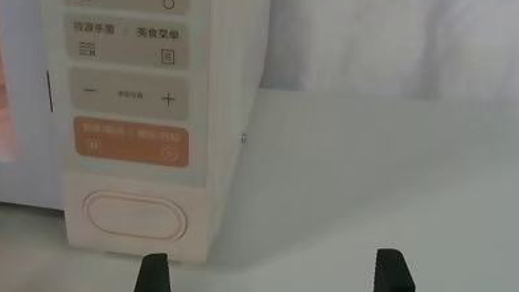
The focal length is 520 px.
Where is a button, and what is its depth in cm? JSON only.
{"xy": [132, 214], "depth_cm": 27.9}
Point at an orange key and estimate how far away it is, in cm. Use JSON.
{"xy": [132, 140], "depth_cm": 25.9}
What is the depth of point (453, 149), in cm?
44.8
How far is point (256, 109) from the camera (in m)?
0.493
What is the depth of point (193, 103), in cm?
24.7
